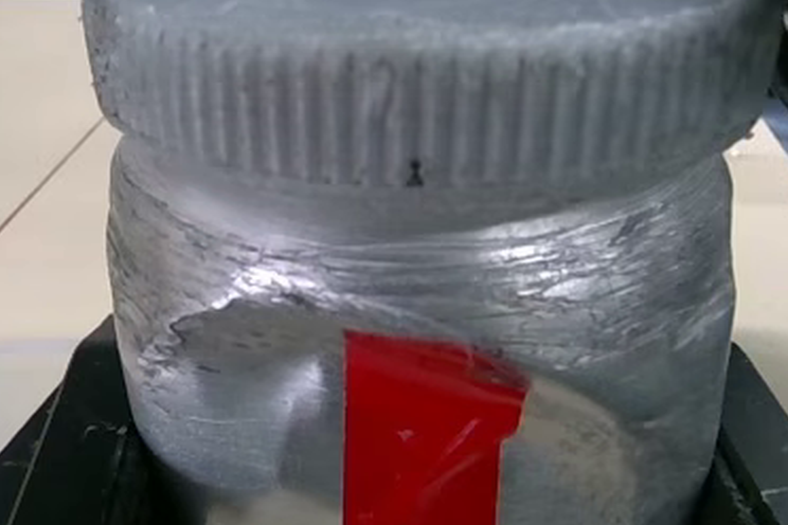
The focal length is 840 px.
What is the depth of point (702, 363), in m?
0.06
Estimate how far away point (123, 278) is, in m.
0.06
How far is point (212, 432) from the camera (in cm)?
6.2
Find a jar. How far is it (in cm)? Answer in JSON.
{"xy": [420, 382], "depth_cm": 5.6}
